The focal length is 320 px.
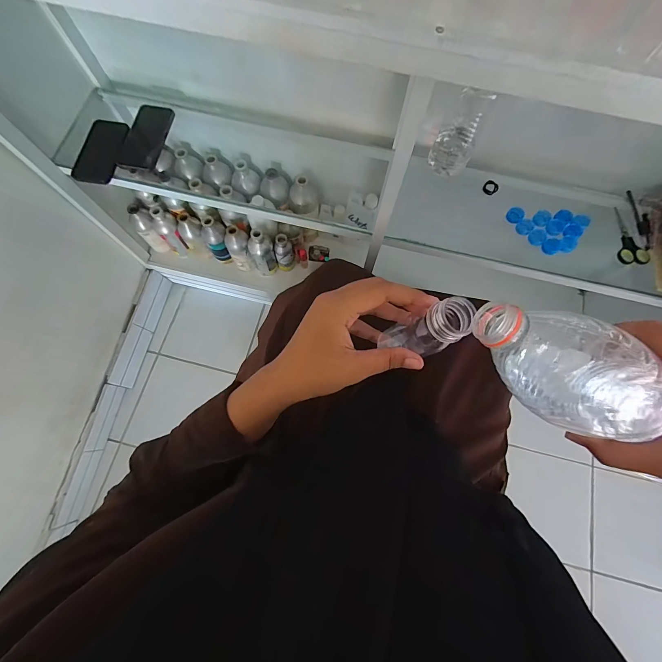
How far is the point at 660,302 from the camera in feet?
2.02

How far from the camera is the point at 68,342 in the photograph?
62.9cm

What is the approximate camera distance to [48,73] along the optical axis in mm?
640

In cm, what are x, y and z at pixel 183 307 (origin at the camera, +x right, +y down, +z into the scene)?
(-53.8, -8.4, 115.5)

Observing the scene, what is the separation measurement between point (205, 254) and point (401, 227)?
614 mm

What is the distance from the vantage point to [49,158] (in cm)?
67.7

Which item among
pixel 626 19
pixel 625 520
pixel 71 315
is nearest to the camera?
pixel 626 19

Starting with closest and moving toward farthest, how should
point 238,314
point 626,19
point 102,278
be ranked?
1. point 626,19
2. point 102,278
3. point 238,314

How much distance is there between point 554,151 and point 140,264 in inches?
47.42

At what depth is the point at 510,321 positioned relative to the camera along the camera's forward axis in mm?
204

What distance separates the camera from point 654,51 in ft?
1.16

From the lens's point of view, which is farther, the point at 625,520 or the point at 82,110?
the point at 82,110

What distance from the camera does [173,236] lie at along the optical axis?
3.127 ft

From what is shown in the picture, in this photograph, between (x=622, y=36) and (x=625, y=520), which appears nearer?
(x=622, y=36)

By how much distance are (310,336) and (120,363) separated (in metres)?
0.96

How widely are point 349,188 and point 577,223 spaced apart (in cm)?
52.8

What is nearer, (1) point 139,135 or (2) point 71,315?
(2) point 71,315

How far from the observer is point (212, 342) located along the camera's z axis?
4.097 ft

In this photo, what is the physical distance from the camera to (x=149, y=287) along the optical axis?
106.7 cm

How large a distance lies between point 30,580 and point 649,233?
1.02 meters

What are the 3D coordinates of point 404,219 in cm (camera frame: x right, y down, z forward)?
(19.2, -29.1, 82.5)

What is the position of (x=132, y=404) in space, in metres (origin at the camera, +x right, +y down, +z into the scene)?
(-0.641, 0.237, 1.022)

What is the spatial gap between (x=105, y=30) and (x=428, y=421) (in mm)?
1042
